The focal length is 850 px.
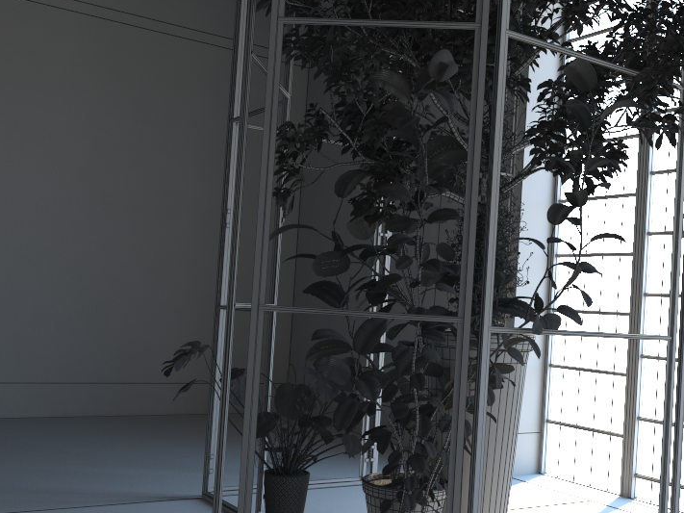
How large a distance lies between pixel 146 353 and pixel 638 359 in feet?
15.8

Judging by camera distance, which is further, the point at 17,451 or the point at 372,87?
the point at 17,451

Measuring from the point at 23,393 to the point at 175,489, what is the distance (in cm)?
321

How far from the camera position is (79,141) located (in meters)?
8.19

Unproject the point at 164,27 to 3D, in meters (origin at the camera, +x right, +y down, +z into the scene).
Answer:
(-1.75, -2.26, 8.63)

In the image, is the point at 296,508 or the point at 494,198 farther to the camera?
the point at 296,508

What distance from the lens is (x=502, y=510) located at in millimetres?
4166

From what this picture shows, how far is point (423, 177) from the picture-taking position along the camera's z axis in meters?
3.58

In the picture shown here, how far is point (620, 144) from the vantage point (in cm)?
446

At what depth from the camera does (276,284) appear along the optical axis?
445cm

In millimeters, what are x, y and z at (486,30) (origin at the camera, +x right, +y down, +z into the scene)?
(537, -839, 3165)

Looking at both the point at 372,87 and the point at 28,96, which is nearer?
the point at 372,87

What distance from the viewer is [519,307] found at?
3.83 meters

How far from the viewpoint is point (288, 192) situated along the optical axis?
12.9ft

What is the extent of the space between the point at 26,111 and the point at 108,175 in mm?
903

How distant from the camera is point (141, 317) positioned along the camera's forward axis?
846 centimetres

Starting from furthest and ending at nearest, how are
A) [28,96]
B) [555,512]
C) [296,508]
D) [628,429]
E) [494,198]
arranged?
1. [28,96]
2. [628,429]
3. [555,512]
4. [296,508]
5. [494,198]

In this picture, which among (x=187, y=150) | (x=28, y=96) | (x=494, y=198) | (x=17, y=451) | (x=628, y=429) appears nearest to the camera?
(x=494, y=198)

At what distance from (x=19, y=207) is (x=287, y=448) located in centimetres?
487

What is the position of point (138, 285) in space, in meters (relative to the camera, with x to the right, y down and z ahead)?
(-1.98, 0.28, 8.45)

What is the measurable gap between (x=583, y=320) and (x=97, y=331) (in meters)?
4.58

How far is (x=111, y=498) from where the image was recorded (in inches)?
196

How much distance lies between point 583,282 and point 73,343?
473 centimetres
